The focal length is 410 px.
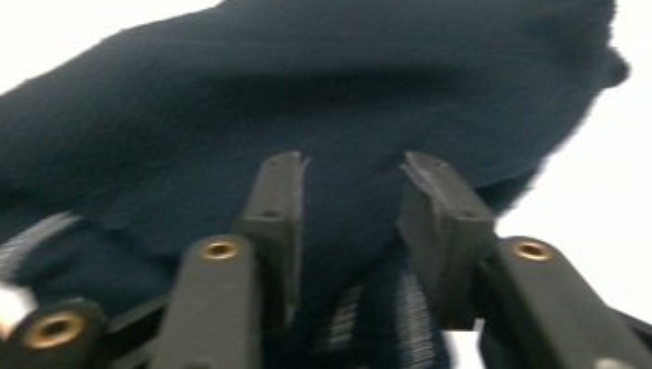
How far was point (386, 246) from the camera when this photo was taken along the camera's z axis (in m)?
0.16

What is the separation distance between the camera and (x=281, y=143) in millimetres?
195

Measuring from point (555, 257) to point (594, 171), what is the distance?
17.0cm

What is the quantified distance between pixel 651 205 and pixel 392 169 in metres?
0.12

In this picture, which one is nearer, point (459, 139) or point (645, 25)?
point (459, 139)

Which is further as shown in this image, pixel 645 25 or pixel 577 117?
pixel 645 25

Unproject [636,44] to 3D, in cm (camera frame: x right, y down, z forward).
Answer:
(22.4, -10.2, 29.3)

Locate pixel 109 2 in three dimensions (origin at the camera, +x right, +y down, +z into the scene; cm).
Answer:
(-17.2, -14.5, 31.6)

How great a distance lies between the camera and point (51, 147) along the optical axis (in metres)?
0.17

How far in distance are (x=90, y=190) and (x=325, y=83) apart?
0.396 ft

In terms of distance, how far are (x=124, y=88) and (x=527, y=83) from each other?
208mm

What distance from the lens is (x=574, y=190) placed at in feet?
0.65

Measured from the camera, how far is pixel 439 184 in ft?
0.29

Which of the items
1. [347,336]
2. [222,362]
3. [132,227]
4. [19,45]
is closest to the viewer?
[222,362]

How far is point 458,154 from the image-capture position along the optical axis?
0.20m

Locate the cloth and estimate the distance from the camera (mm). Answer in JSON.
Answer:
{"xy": [298, 70], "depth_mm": 208}

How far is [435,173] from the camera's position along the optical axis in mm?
94

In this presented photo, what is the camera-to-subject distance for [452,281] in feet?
0.25
